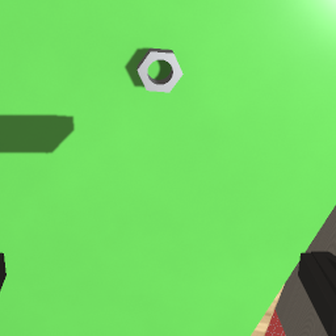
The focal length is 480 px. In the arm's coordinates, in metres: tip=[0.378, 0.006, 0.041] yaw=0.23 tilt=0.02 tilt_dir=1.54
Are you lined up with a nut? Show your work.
Nut: at (166, 82)
Going straight down, the gripper lands at: (140, 111)
Error right in the picture ≈ 0.010 m
Error up in the picture ≈ 0.015 m
Picture right, in the arm's axes = (cos(yaw), sin(yaw)) = (cos(0.23), sin(0.23)) = (0.974, 0.228)
Picture up, in the arm's axes = (-sin(yaw), cos(yaw)) = (-0.228, 0.974)
Move = error right × picture right + error up × picture up = 0.010 × (0.974, 0.228) + 0.015 × (-0.228, 0.974) = (0.006, 0.017) m
New position = tip + move = (0.378, 0.006) + (0.006, 0.017) = (0.384, 0.023) m
Distance to move = √(0.006² + 0.017²) = 0.018 m
Lined up (within 0.02 m)? 0.018 < 0.02, so yes
